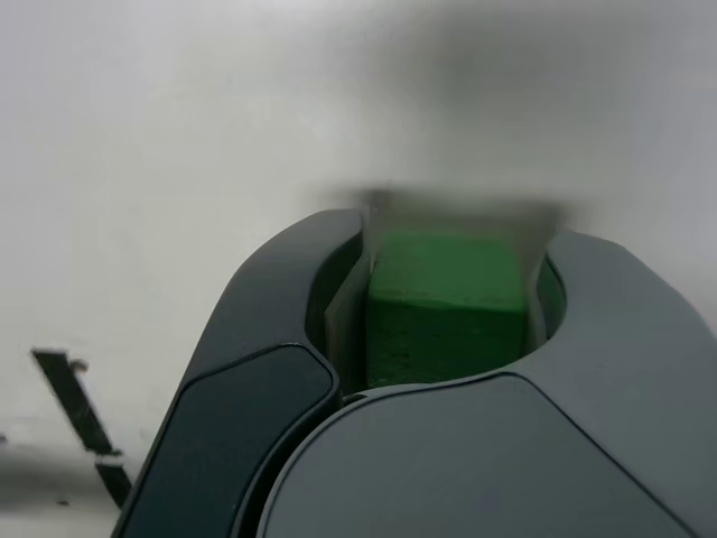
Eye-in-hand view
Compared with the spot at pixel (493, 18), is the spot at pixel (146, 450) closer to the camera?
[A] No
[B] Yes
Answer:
A
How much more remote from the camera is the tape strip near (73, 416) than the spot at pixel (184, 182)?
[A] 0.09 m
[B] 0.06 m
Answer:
A
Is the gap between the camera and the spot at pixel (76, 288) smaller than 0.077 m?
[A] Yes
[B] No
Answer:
B
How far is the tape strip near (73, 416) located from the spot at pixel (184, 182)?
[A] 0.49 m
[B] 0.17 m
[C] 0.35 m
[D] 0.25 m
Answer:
B
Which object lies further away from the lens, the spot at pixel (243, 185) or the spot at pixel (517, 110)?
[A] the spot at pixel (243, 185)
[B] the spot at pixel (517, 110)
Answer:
A
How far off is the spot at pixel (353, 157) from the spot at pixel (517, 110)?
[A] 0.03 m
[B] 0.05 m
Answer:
B
